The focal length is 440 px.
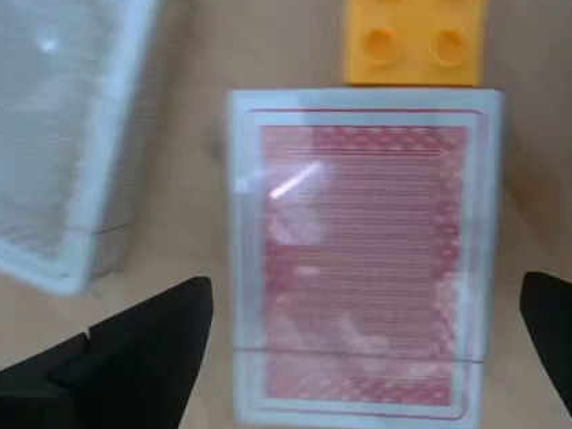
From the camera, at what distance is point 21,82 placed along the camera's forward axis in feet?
0.40

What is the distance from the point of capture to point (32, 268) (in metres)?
0.13

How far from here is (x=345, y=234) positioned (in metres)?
0.11

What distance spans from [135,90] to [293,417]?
0.10 meters

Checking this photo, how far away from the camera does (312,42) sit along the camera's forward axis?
4.86 inches

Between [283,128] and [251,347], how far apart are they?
0.196ft

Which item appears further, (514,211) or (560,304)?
(514,211)

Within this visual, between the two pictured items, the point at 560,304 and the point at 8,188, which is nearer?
the point at 560,304

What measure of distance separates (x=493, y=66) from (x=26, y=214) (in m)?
0.14

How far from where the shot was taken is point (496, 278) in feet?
0.41

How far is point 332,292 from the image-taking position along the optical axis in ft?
0.38

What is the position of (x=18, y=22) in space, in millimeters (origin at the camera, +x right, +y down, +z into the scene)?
(-69, -50, 119)

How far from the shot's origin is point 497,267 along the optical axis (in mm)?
124

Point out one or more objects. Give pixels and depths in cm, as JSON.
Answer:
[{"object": "red-backed card case", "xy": [358, 256], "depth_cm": 11.3}, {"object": "yellow brick", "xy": [413, 23], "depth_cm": 9.9}]

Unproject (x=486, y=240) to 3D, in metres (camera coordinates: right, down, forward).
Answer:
(0.050, 0.006, 0.106)

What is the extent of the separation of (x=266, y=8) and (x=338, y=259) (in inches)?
2.87

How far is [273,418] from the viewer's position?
0.12 m

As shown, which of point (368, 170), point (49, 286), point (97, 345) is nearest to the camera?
point (97, 345)
